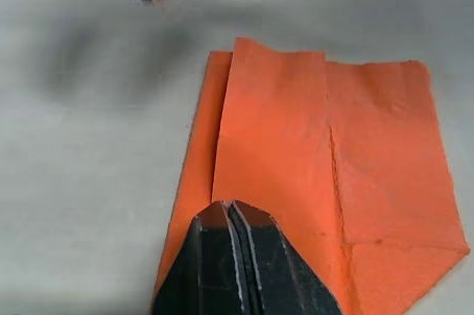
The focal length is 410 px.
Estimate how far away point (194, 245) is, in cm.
7.3
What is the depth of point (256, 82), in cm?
12.7
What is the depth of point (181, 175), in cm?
11.6
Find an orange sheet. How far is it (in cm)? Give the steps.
Location: (326, 144)
Edges: (186, 157), (459, 222)
Size in the image = sqrt((459 - 186)**2 + (222 - 157)**2) = 281 px
True size ~ 7.3 cm
Distance = focal length * true size / size in the image = 410 * 7.3 / 281 = 10.7 cm
